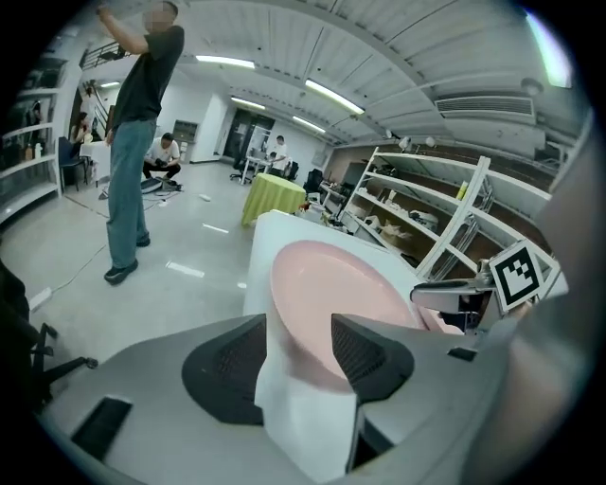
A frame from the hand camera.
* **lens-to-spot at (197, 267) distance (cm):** 105.7
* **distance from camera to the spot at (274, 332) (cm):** 14.4
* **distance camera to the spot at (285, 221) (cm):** 42.2
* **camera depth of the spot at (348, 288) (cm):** 25.7
